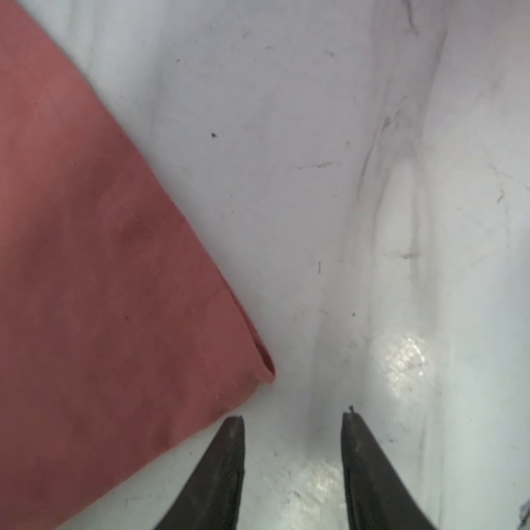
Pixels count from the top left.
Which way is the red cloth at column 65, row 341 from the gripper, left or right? Left, judging by the image.
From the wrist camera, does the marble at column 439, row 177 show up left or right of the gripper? Right for the marble at column 439, row 177.
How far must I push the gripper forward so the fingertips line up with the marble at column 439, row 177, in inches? That'd be 2.0 inches.
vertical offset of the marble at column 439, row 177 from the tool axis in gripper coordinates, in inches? Go 2.5 inches up.
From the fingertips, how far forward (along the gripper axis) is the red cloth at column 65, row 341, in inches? 1.3 inches more.
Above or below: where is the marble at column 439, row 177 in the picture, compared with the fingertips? In the picture, the marble at column 439, row 177 is above the fingertips.
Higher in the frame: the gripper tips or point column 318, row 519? In the frame, the gripper tips appear higher than point column 318, row 519.
